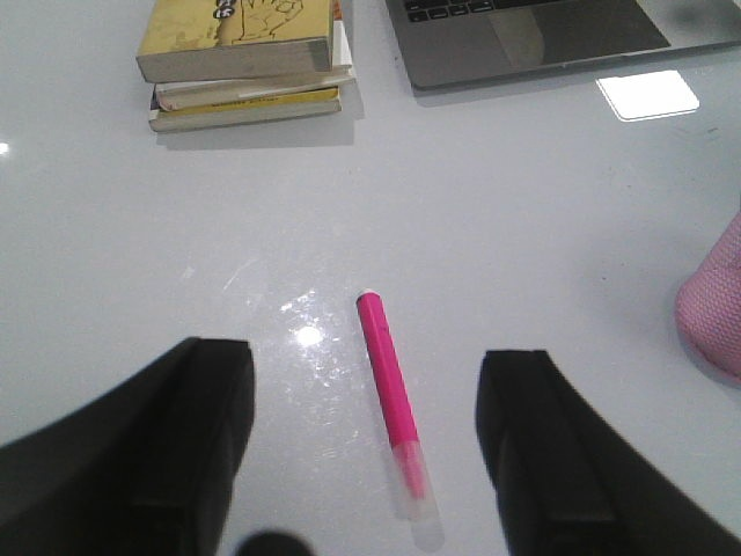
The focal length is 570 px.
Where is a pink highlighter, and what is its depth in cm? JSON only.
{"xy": [387, 373], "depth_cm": 31.4}
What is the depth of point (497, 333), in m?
0.341
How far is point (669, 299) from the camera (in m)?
0.348
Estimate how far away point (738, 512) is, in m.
0.276
